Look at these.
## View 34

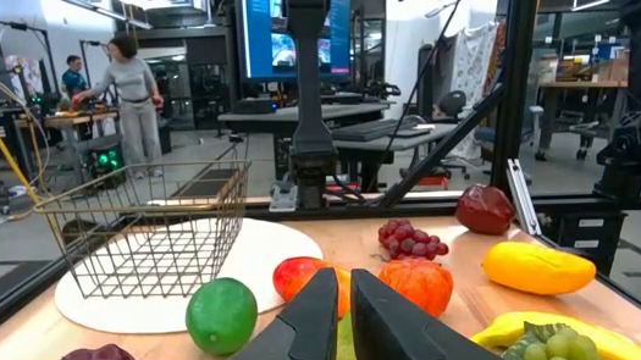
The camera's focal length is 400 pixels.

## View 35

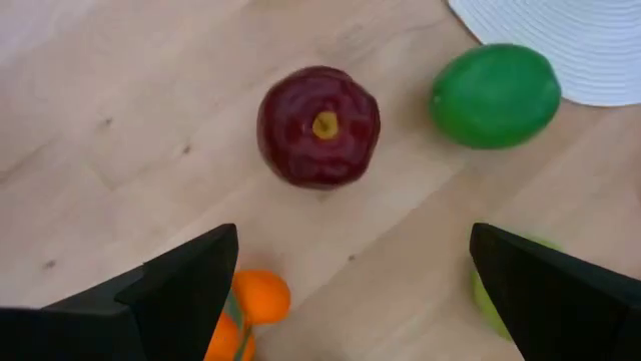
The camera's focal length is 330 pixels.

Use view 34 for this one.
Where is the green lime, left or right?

Left.

